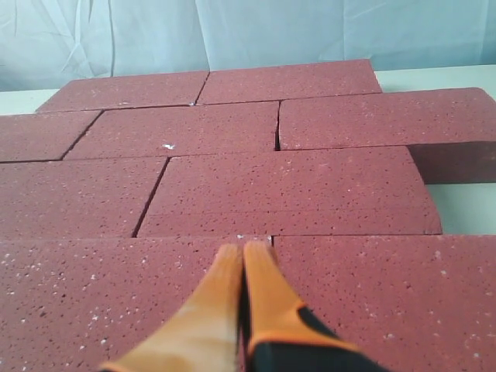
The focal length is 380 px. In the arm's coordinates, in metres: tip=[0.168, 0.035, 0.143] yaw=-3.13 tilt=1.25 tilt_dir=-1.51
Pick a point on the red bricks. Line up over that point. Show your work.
Red bricks: at (287, 190)
Spot straight below the gripper: below the image
Offset right in the image ≈ 0.019 m
Offset up in the image ≈ 0.175 m
Image right, in the arm's axes = (cos(yaw), sin(yaw)) = (cos(-3.13), sin(-3.13)) = (-1.000, -0.012)
Image up, in the arm's axes = (-sin(yaw), cos(yaw)) = (0.012, -1.000)
Move = offset right × image right + offset up × image up = 0.019 × (-1.000, -0.012) + 0.175 × (0.012, -1.000) = (-0.017, -0.175) m
Goal = tip + move = (0.168, 0.035) + (-0.017, -0.175) = (0.151, -0.140) m
Length of the move = √((-0.017)² + (-0.175)²) = 0.176 m
Already lined up (within 0.02 m)? 0.176 ≥ 0.02, so no
